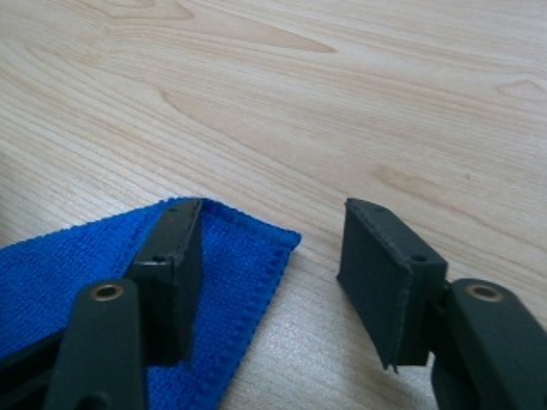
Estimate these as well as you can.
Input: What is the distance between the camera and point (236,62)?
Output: 16.0 cm
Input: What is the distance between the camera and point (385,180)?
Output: 12.8 cm
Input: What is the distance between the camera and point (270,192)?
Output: 12.6 cm
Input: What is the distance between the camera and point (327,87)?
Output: 15.0 cm
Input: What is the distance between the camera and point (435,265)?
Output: 6.9 cm
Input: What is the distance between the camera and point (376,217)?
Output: 8.5 cm
